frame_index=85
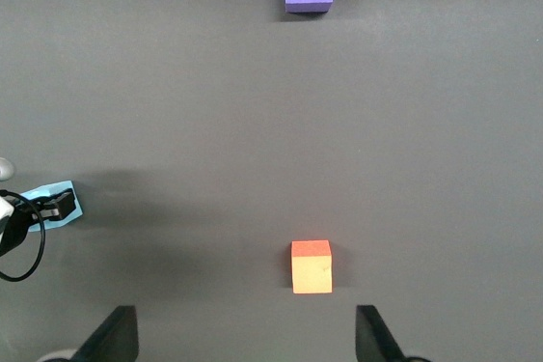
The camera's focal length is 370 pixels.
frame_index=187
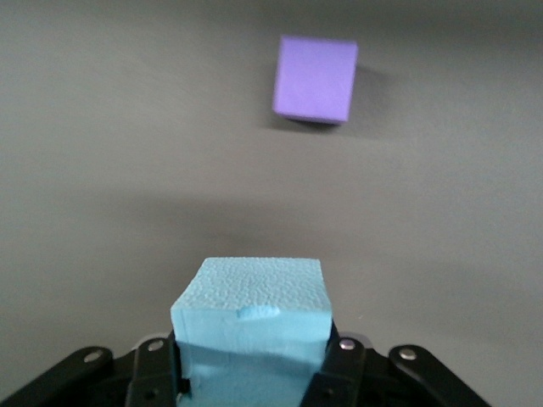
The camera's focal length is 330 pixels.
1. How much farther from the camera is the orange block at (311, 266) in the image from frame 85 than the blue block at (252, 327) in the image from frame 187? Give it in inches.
17.8 inches
